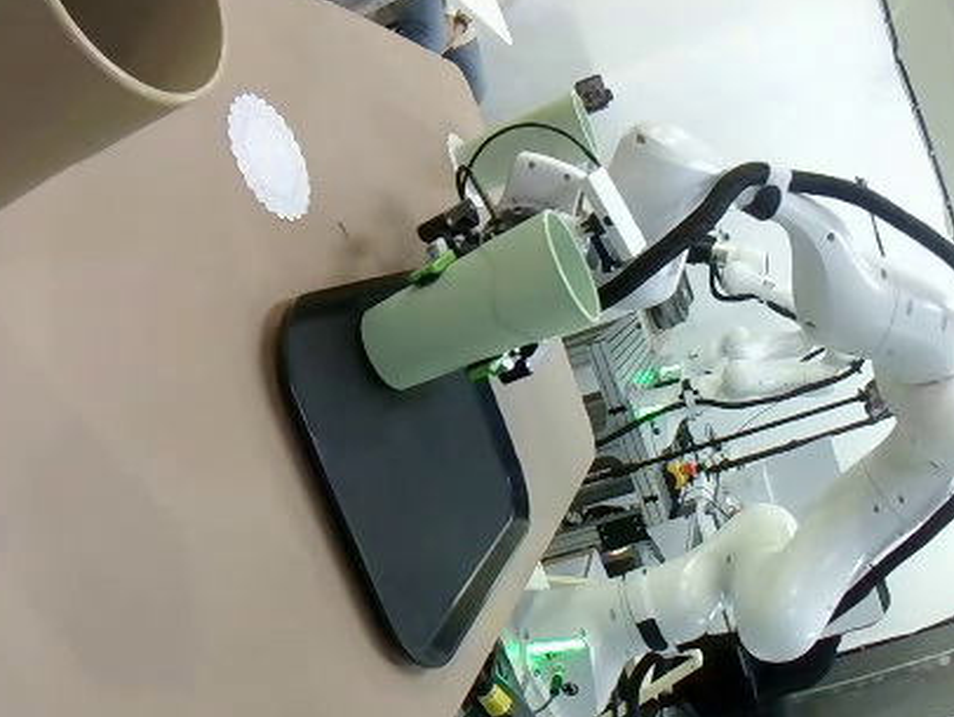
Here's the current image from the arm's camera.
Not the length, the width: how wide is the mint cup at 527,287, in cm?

6.8 centimeters

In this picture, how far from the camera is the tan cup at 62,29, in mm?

About 150 millimeters.

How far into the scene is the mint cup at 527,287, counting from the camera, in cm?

Around 54.4 centimeters.

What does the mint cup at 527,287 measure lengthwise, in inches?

It measures roughly 6.5 inches.

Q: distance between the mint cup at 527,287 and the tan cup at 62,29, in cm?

The distance is about 40.4 centimeters.

